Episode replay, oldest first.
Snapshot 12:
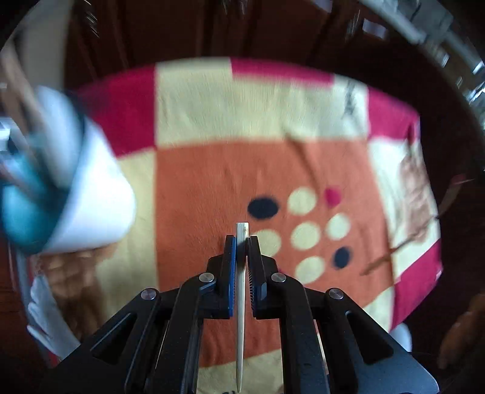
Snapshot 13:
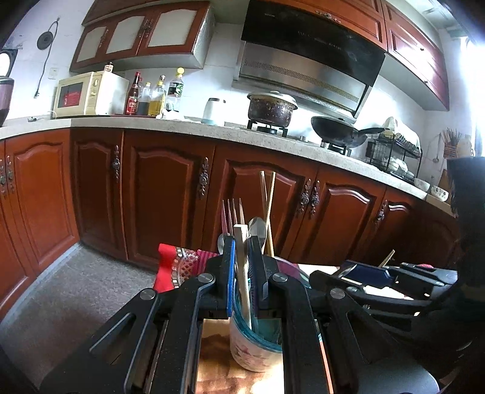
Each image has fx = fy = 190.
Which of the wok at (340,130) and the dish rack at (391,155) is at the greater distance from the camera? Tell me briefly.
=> The dish rack, by depth.
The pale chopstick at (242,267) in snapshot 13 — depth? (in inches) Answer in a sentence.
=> The pale chopstick at (242,267) in snapshot 13 sits about 4.8 inches away.
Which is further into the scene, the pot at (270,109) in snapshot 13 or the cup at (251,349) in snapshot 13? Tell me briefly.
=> the pot
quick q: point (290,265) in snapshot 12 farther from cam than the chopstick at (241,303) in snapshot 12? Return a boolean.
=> True
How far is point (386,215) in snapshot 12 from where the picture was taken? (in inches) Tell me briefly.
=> That's 9.4 inches.
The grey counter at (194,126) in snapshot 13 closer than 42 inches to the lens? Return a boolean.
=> True
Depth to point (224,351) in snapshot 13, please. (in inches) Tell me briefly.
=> The camera is 7.9 inches from point (224,351) in snapshot 13.
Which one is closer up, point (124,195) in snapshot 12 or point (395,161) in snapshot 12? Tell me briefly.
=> Point (124,195) in snapshot 12, it seems.
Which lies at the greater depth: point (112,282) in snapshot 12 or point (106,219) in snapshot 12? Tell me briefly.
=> Point (112,282) in snapshot 12, it's more distant.
